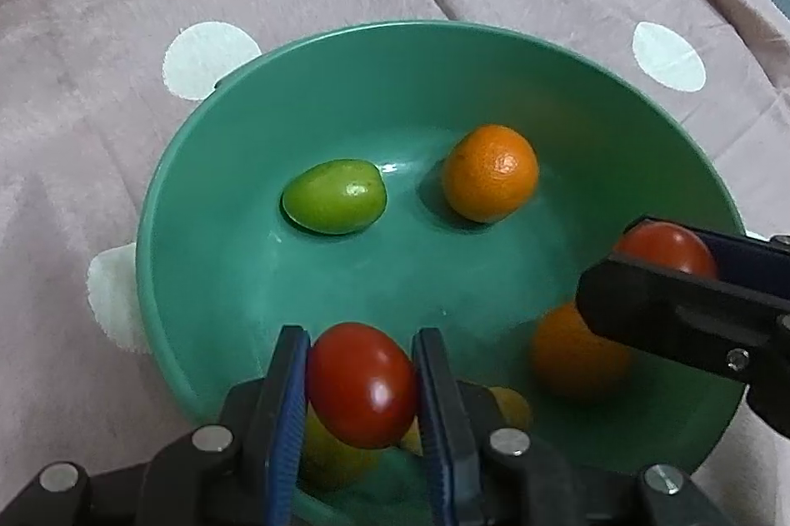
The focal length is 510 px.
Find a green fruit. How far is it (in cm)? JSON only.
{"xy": [339, 195], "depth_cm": 21.9}
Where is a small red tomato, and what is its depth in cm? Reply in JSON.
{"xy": [357, 379], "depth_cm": 10.2}
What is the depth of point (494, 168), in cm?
21.4
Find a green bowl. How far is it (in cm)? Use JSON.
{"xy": [228, 270], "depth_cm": 19.4}
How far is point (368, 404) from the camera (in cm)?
10.0
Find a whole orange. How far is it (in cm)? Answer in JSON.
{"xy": [492, 172], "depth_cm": 21.4}
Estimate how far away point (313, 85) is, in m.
0.211
